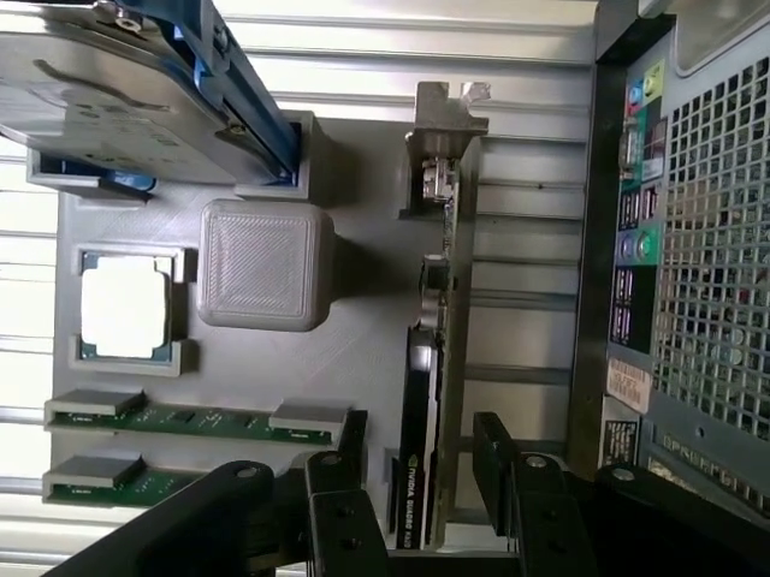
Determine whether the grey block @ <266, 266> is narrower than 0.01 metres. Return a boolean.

false

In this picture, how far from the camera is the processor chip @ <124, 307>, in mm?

233 millimetres

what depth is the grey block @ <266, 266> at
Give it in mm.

103 millimetres

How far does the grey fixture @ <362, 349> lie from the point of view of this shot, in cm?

25 centimetres

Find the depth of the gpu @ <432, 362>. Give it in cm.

17 centimetres

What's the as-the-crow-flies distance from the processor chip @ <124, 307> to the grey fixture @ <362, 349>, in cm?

12 centimetres

